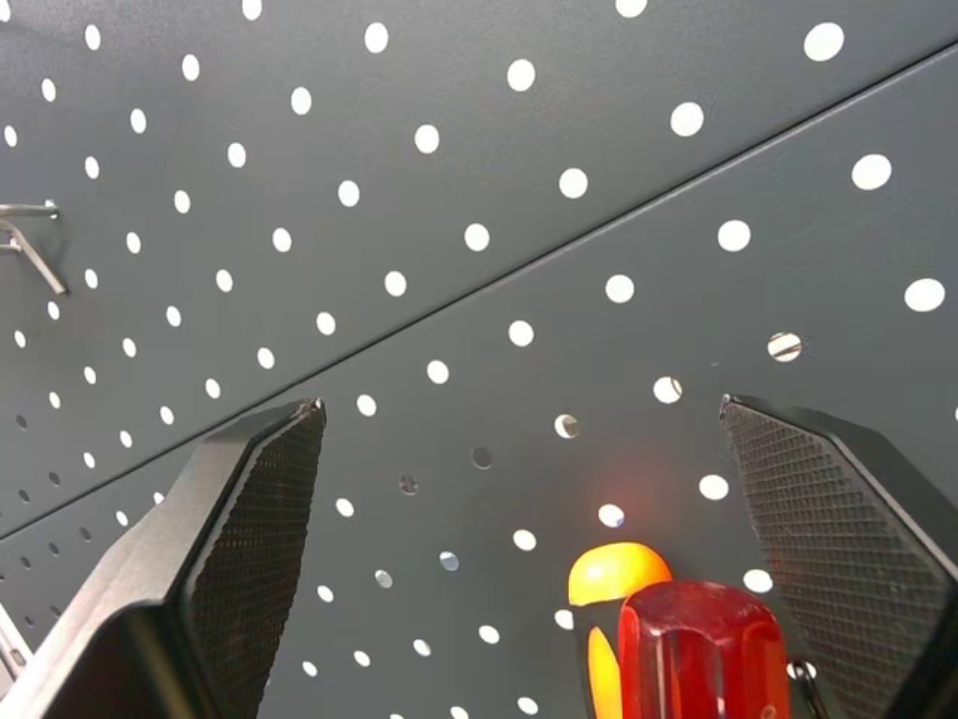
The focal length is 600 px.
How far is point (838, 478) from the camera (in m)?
0.07
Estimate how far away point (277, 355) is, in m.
0.16
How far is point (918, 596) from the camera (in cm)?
6.0
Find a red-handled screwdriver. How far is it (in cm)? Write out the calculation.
Position in the image: (704, 653)
Endpoints: (618, 649), (783, 649)
Apparent size = 783 - 618 = 165 px
Actual size ~ 2.9 cm
Distance = focal length * actual size / apparent size = 600 * 2.9 / 165 = 10.5 cm
